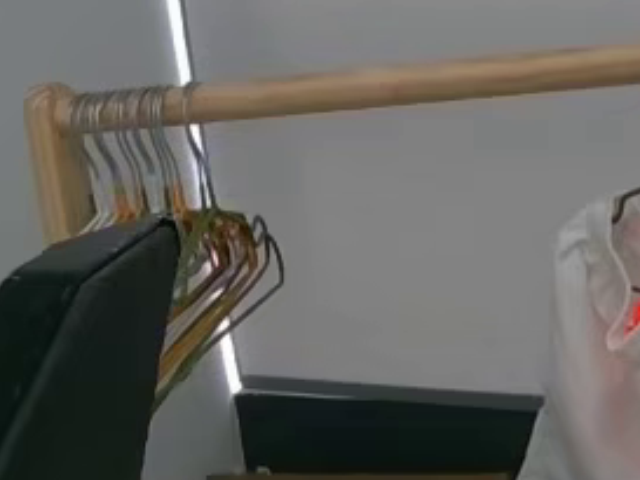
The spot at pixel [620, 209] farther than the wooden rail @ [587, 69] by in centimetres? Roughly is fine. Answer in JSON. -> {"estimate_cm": 10}
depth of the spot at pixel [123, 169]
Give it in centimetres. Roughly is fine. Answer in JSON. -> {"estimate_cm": 66}
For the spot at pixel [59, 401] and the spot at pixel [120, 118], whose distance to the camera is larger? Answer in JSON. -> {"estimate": "spot at pixel [120, 118]"}
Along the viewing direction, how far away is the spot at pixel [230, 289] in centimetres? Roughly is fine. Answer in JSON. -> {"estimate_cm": 72}
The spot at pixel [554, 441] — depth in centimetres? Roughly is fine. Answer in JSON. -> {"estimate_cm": 72}
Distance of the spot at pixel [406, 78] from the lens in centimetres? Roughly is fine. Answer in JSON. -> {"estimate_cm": 60}
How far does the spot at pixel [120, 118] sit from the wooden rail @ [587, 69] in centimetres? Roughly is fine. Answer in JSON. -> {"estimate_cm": 31}
